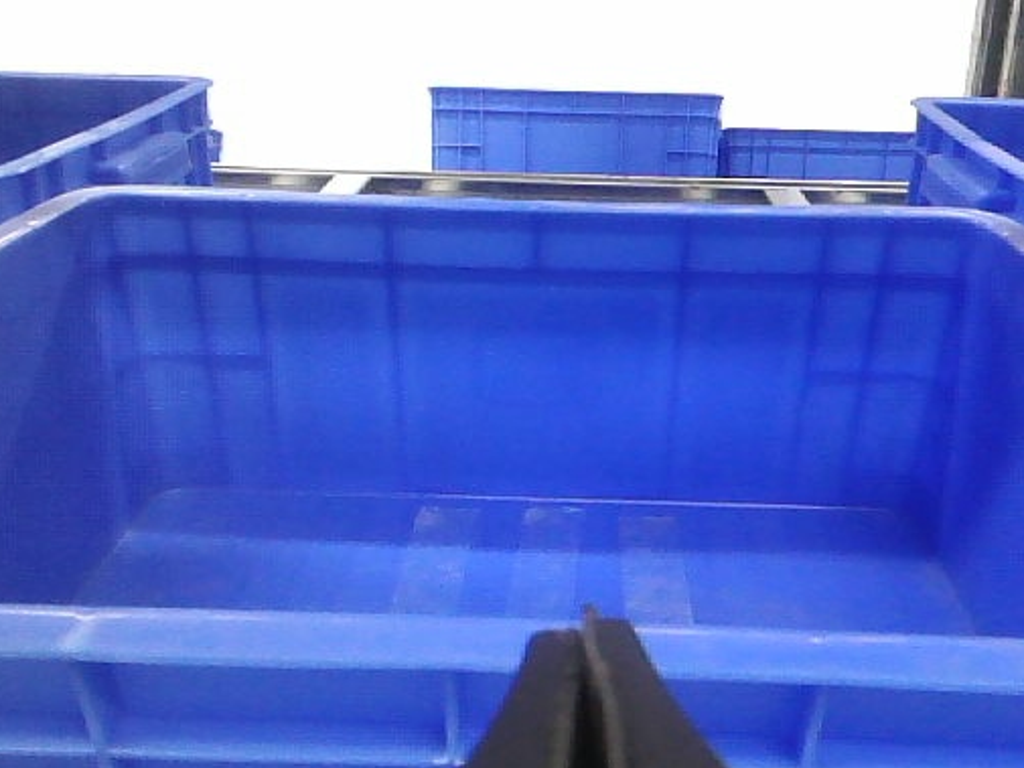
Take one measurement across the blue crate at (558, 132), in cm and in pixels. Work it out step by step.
Physical size ≈ 38.2 cm
Edge pixels: (433, 128), (719, 137)
Size in the image = √((719 − 433)² + (137 − 128)²) = 286 px
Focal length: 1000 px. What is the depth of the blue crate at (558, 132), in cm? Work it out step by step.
Distance = focal length × physical size / size in the image = 1000 × 38.2 / 286 = 133.6 cm
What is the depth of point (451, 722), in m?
0.193
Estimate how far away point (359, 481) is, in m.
0.526
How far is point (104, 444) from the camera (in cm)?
47.6
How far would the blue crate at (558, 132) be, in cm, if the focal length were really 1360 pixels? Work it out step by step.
Distance = focal length × physical size / size in the image = 1360 × 38.2 / 286 = 181.7 cm
